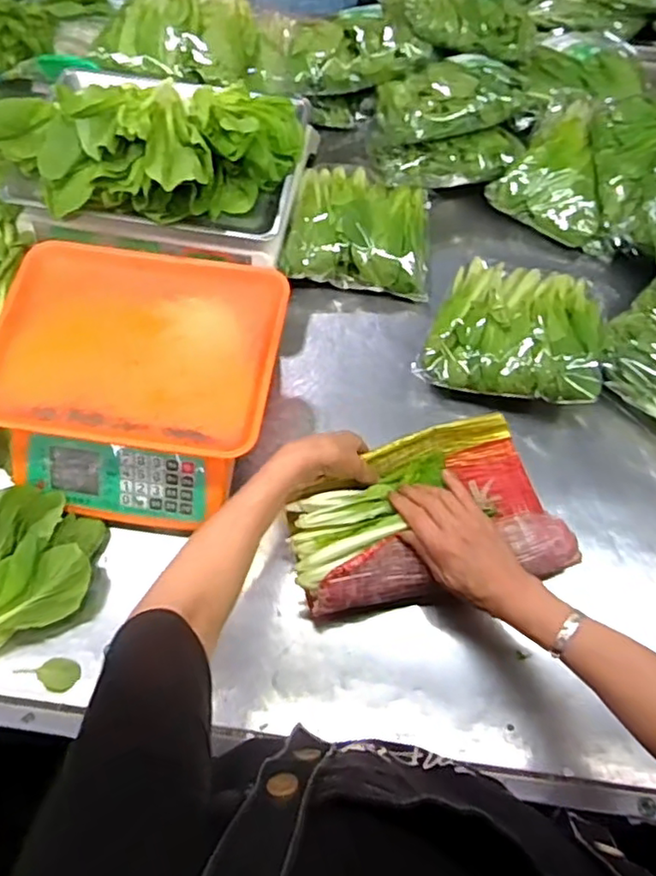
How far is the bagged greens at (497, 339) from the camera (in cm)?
75.5
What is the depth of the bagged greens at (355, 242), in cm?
83.8
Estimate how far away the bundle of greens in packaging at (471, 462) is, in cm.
66.1
